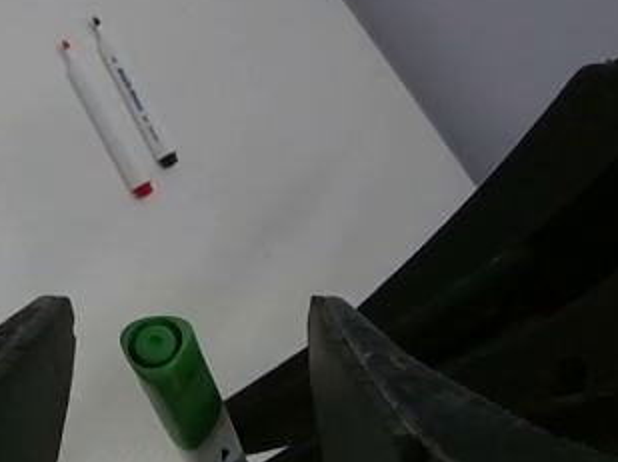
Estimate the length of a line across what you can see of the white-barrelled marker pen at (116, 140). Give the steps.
True size ≈ 11.0 cm
Edges: (61, 45), (147, 194)
Apparent size = √((147 - 61)² + (194 - 45)²) = 172 px
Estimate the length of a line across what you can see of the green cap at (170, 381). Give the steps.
True size ≈ 1.2 cm
Edges: (148, 393), (205, 364)
Apparent size = √((205 - 148)² + (393 - 364)²) = 64 px
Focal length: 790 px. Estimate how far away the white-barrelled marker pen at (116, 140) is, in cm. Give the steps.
Depth = focal length · true size / apparent size = 790 · 11.0 / 172 = 50.5 cm
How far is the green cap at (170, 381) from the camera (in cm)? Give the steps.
Depth = focal length · true size / apparent size = 790 · 1.2 / 64 = 14.8 cm
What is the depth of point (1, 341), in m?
0.115
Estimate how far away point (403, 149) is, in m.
0.692
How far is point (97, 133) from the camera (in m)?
0.486
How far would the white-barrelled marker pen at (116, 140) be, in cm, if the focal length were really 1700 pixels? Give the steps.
Depth = focal length · true size / apparent size = 1700 · 11.0 / 172 = 108.7 cm
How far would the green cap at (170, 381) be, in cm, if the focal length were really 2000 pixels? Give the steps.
Depth = focal length · true size / apparent size = 2000 · 1.2 / 64 = 37.5 cm
